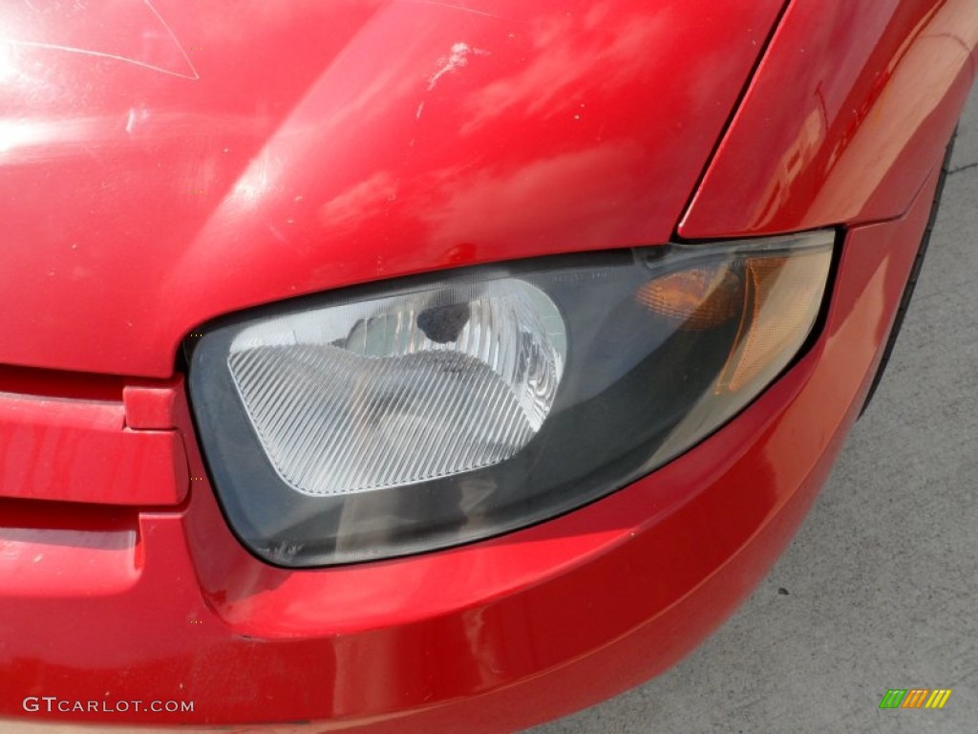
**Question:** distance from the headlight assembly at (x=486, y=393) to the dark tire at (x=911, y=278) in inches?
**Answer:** 17.6 inches

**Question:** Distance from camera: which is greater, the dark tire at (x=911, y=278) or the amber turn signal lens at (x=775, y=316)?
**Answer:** the dark tire

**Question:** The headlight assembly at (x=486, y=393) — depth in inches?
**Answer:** 35.1 inches

